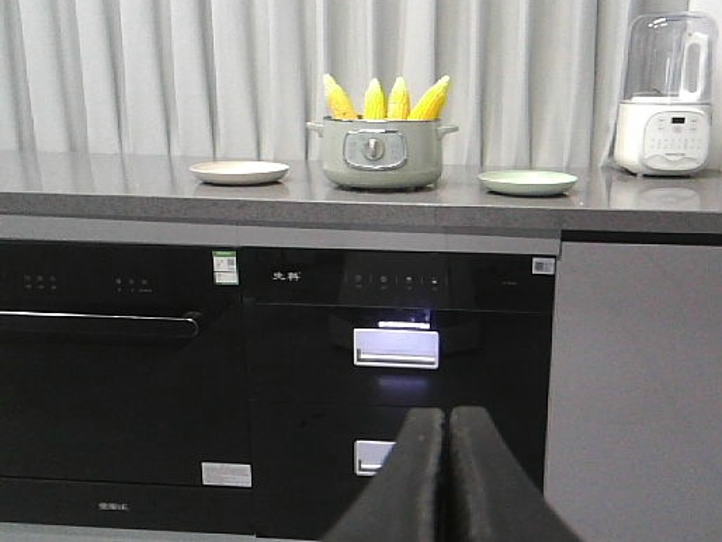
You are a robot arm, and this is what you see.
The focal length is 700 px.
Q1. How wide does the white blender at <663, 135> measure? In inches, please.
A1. About 8.3 inches.

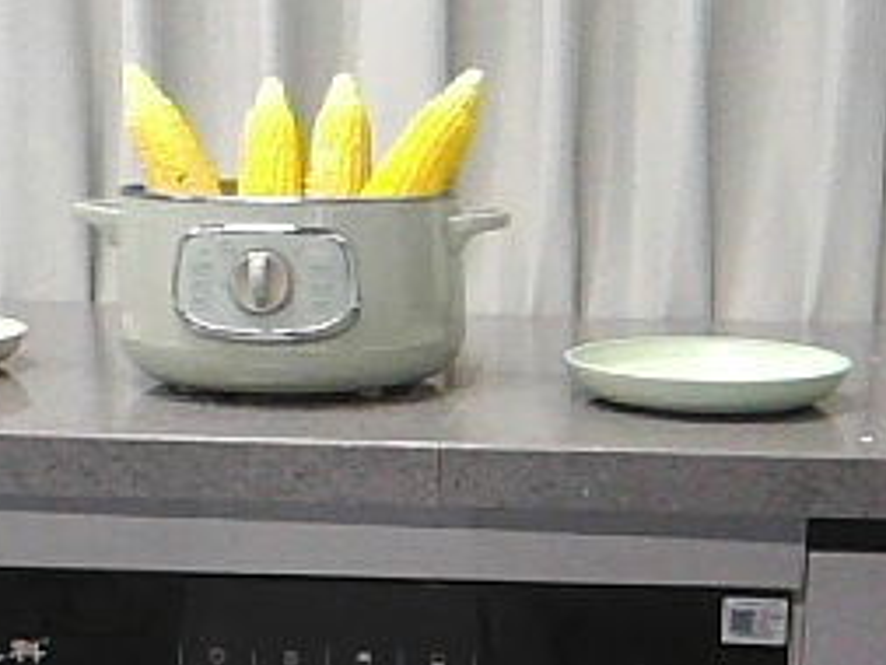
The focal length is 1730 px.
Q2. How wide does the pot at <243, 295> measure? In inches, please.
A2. About 4.8 inches.

